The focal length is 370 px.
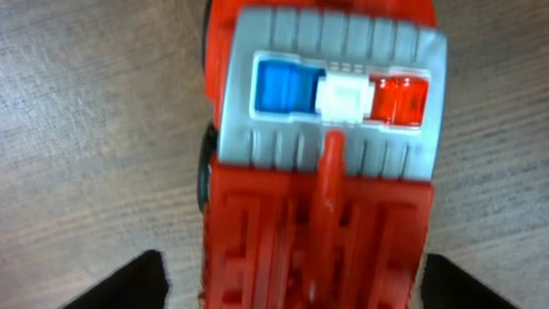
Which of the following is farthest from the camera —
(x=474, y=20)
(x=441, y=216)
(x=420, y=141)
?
(x=441, y=216)

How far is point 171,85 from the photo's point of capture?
134mm

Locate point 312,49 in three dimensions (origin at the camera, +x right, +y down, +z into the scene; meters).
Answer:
(0.007, -0.019, 0.066)

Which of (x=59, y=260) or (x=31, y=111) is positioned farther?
(x=59, y=260)

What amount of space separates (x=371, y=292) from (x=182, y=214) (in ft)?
0.30

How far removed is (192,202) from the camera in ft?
0.49

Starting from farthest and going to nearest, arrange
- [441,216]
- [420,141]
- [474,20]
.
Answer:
1. [441,216]
2. [474,20]
3. [420,141]

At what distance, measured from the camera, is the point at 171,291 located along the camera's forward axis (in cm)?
16.2

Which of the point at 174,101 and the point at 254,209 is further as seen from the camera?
the point at 174,101

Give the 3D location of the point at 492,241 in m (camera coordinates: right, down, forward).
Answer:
(0.092, 0.037, 0.153)

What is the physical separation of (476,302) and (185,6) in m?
0.12

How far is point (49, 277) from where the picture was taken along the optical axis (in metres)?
0.16

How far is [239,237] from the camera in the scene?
0.251ft

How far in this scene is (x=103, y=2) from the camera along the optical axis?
0.409 ft

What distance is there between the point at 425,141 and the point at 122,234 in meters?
0.13

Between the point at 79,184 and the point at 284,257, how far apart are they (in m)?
0.10

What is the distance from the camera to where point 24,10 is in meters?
0.13

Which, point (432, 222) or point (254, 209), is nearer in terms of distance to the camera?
point (254, 209)

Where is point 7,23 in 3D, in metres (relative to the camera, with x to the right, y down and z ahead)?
(-0.090, -0.045, 0.128)

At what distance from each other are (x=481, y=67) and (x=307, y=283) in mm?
104

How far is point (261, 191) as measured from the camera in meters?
0.07

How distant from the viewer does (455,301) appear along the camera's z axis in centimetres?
7.5

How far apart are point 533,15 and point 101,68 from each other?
0.15m
